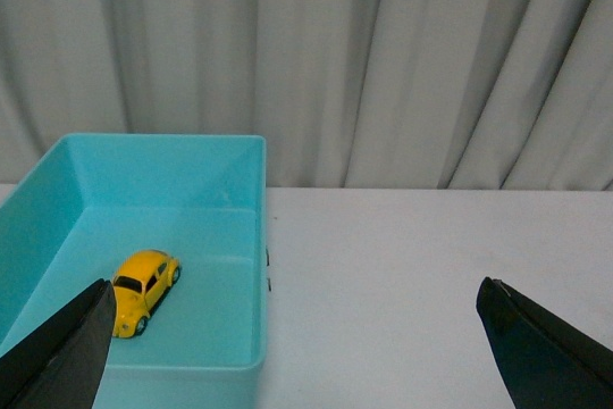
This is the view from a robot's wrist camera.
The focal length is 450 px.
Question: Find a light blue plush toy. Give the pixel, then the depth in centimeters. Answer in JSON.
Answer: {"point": null, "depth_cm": null}

